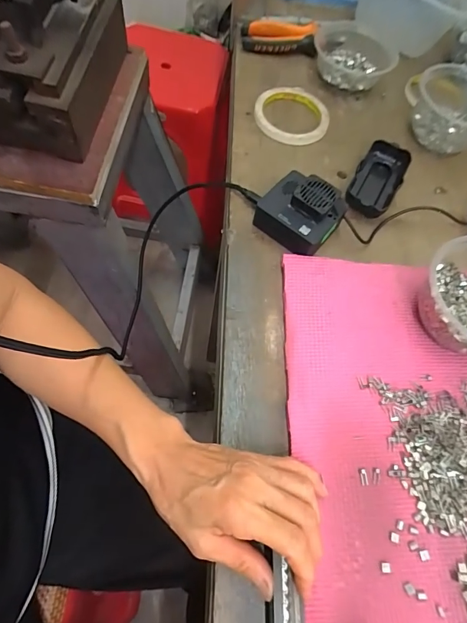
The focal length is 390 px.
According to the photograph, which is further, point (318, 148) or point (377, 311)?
point (318, 148)

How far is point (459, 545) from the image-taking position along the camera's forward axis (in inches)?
12.02

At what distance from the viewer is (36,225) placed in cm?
54.5

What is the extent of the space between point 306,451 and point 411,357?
0.14 metres

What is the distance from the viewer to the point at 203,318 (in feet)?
3.71

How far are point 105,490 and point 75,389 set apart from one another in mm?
171

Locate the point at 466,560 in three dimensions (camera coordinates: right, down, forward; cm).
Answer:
(18.1, 19.4, 30.1)

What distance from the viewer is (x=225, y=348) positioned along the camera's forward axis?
1.212 ft

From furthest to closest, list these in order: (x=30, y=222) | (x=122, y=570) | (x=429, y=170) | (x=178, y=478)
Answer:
(x=30, y=222) > (x=429, y=170) > (x=122, y=570) > (x=178, y=478)

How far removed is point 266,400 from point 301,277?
131 mm

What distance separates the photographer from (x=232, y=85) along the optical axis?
555mm

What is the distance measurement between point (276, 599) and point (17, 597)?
9.88 inches

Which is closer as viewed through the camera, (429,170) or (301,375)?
(301,375)

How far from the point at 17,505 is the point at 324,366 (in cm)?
30.5

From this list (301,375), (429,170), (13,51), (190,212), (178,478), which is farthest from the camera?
(190,212)

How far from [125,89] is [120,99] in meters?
0.02

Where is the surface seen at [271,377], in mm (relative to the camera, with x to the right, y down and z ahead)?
(36, 61, 363)

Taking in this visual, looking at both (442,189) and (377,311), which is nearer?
(377,311)

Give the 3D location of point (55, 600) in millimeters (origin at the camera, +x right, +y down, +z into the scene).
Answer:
(-218, 353, 475)

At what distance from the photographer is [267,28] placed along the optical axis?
21.96 inches

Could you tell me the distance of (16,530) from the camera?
1.136 feet

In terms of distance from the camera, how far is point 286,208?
0.41 m

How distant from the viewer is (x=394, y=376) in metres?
0.36
